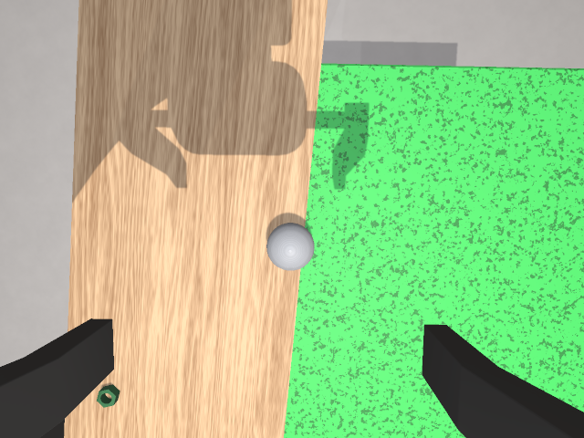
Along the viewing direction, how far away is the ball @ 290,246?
285 millimeters.
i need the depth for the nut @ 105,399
337 millimeters.
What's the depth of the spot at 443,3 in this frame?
1073 millimeters.
